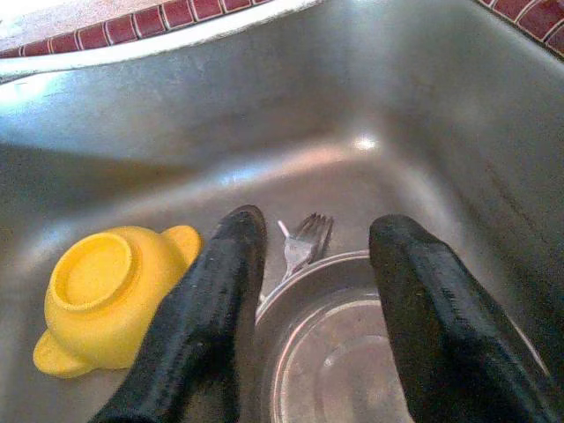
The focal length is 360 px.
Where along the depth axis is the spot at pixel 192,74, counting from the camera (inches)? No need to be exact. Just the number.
9
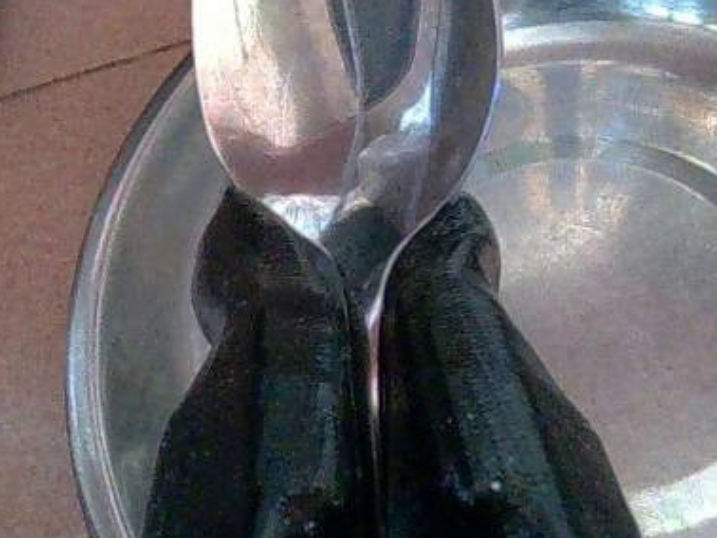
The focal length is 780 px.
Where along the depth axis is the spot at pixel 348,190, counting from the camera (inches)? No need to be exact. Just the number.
4
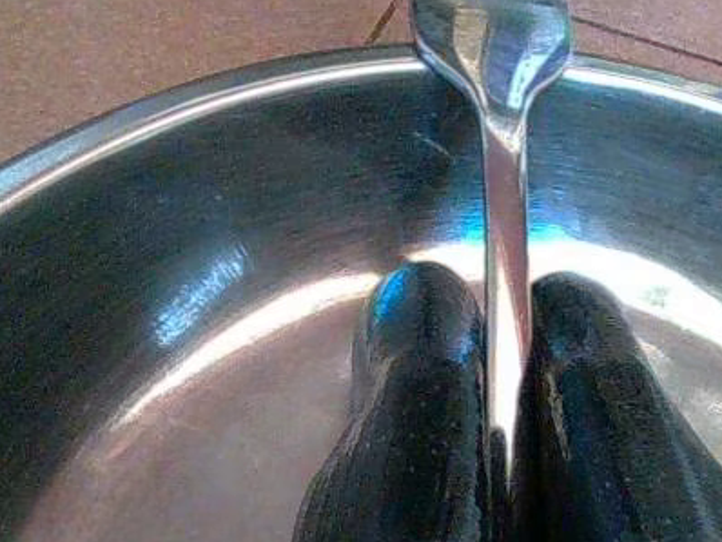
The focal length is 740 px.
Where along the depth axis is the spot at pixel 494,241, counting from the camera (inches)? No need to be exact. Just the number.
4
